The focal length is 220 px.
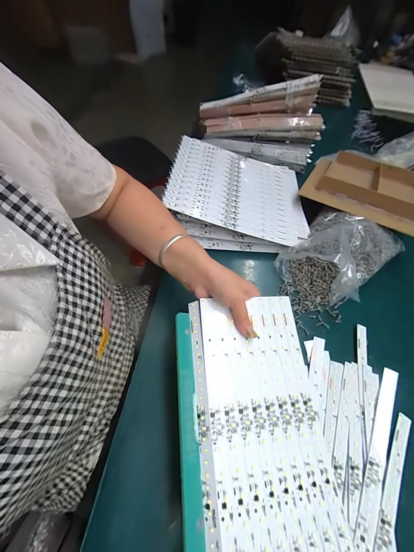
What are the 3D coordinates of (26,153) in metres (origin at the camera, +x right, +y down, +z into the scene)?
(-0.154, -0.105, 0.189)

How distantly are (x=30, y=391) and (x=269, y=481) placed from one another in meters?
0.25

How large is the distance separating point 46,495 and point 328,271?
59.6 cm

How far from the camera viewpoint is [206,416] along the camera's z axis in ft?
0.83

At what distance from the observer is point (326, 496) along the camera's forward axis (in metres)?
0.24

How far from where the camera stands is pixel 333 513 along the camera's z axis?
23.1 centimetres

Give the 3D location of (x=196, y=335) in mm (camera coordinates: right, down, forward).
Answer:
(-14, 81, 300)

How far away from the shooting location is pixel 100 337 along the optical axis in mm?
254

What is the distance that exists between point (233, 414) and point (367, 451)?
204 mm

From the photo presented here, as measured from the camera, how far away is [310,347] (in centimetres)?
37.1

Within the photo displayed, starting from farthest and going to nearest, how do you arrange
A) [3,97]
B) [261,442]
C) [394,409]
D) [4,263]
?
[394,409] → [261,442] → [3,97] → [4,263]

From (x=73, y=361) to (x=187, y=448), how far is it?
15.0 centimetres

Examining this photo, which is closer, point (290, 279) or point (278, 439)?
point (278, 439)

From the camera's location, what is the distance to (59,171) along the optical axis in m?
0.23

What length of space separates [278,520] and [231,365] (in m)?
0.15

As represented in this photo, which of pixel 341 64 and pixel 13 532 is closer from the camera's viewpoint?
pixel 13 532

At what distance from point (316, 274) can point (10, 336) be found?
45.8cm

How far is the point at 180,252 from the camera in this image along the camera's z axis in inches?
12.46

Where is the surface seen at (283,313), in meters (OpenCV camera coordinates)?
(0.113, 0.055, 0.325)

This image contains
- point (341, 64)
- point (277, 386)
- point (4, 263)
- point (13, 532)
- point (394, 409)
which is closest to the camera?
point (4, 263)

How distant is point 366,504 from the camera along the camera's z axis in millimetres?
265

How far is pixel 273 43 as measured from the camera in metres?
0.80

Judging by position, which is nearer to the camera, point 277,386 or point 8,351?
point 8,351
